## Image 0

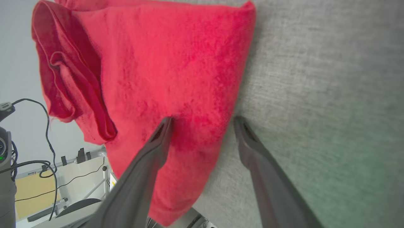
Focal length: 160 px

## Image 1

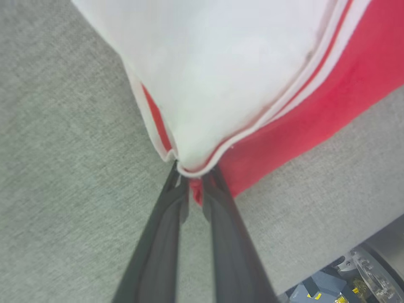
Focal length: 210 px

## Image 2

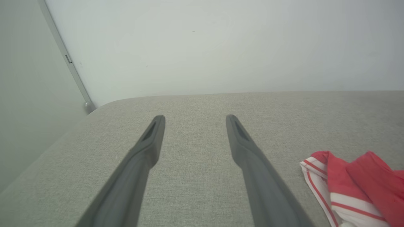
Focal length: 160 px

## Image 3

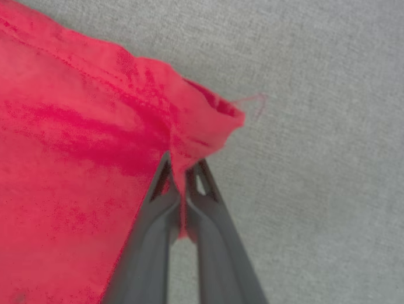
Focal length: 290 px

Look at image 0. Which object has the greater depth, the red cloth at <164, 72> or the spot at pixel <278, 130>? the red cloth at <164, 72>
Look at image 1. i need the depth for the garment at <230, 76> approximately 8.8 cm
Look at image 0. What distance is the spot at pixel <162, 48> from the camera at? approximately 10.0 cm
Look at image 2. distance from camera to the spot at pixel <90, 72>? approximately 69.6 cm
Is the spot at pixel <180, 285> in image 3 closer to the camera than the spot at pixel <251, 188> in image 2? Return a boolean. false
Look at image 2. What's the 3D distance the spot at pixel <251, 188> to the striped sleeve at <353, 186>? approximately 18.2 cm
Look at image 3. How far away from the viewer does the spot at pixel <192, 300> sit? approximately 17.3 cm
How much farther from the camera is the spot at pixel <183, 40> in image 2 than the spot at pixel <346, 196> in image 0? 50.9 cm
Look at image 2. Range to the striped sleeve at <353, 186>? approximately 16.2 cm
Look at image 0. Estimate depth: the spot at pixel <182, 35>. approximately 8.9 cm
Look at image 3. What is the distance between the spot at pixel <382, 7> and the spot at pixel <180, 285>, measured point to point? approximately 22.3 cm
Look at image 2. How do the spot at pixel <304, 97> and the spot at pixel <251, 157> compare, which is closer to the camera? the spot at pixel <251, 157>
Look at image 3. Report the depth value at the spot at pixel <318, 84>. approximately 18.4 cm
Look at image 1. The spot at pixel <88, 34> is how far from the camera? approximately 8.3 cm
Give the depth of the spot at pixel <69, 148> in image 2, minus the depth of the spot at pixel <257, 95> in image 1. 21.3 cm
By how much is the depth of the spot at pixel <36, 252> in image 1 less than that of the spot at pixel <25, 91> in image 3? 2.5 cm
